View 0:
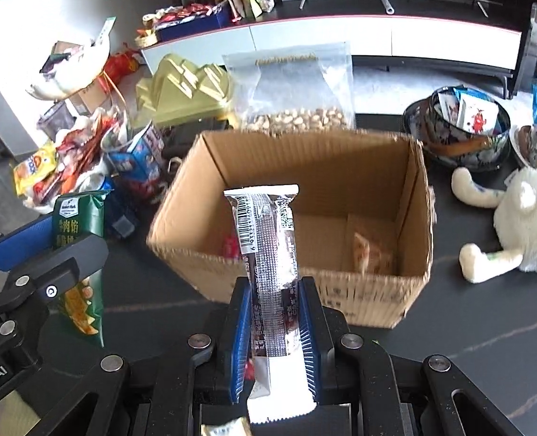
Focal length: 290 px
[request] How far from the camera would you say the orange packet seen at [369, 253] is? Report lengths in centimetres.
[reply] 29.6 cm
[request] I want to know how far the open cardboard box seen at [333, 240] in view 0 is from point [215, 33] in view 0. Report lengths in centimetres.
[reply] 127.2 cm
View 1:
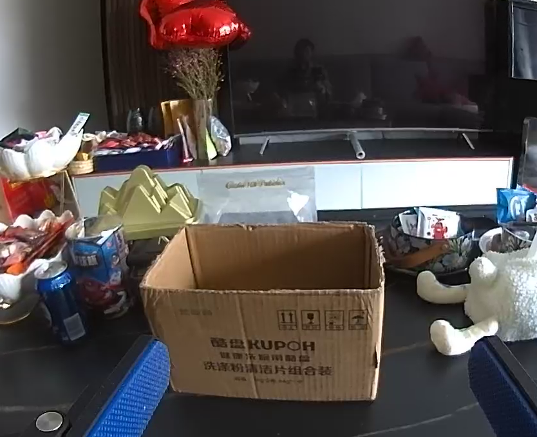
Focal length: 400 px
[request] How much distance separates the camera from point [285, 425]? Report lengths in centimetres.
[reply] 37.7 cm
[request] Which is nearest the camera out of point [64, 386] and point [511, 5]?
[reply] point [64, 386]
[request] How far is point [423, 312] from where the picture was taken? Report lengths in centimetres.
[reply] 53.5 cm
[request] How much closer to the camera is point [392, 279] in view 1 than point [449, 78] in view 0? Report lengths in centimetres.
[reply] 56.5 cm
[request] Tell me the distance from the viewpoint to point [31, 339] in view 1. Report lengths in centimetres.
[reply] 53.4 cm
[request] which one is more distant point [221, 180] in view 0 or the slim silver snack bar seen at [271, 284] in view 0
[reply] point [221, 180] in view 0
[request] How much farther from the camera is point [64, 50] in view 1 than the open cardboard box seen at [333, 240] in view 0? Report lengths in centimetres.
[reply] 266.6 cm
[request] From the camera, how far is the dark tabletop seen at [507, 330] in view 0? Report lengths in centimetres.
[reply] 24.5 cm
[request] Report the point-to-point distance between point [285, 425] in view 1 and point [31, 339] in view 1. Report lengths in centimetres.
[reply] 42.9 cm
